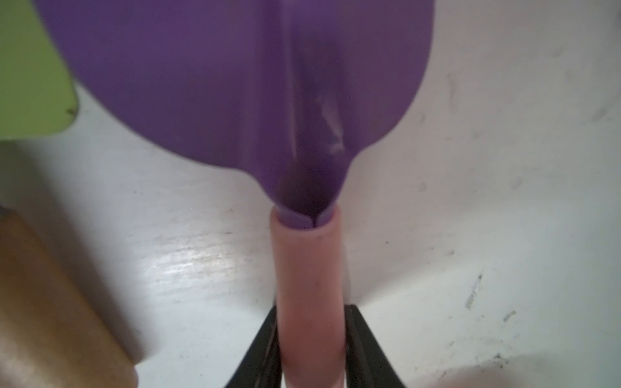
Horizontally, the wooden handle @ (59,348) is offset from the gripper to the left.
